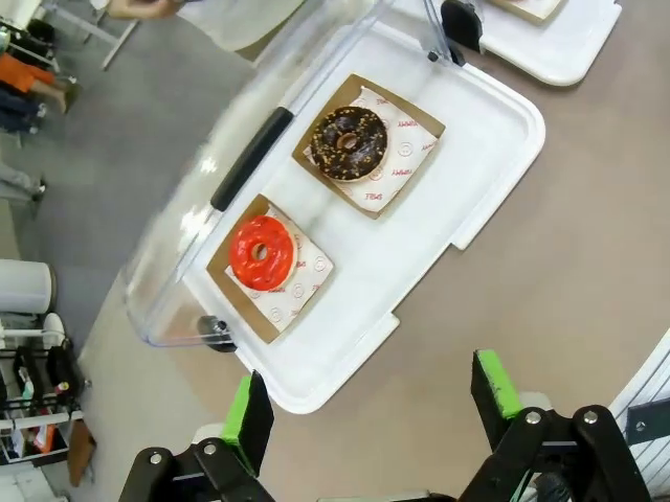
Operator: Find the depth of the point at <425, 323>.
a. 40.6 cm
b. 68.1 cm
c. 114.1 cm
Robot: a.
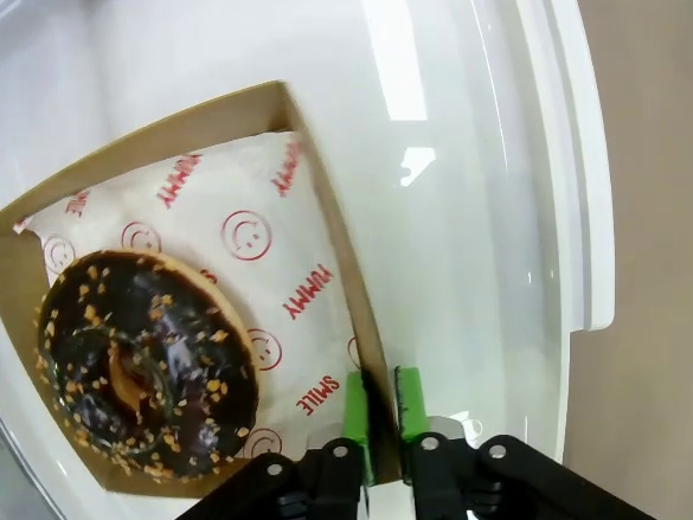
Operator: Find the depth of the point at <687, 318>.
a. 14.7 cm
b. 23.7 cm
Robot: a.
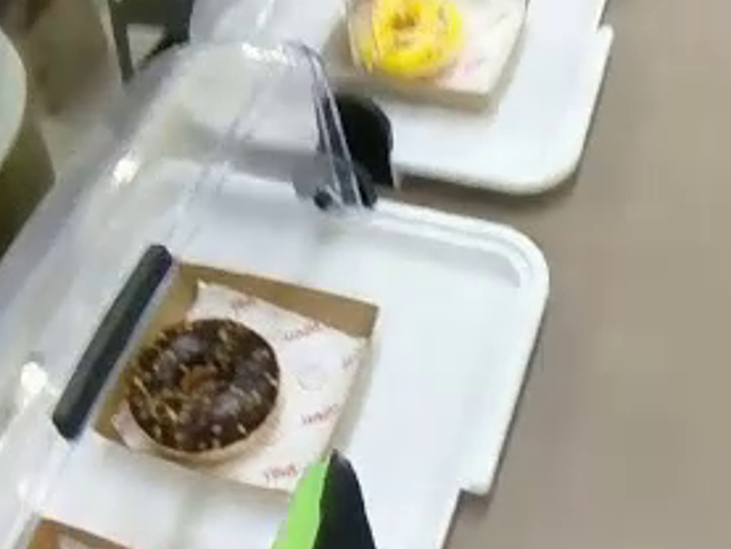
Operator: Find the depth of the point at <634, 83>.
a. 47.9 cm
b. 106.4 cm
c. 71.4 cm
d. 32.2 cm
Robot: c.
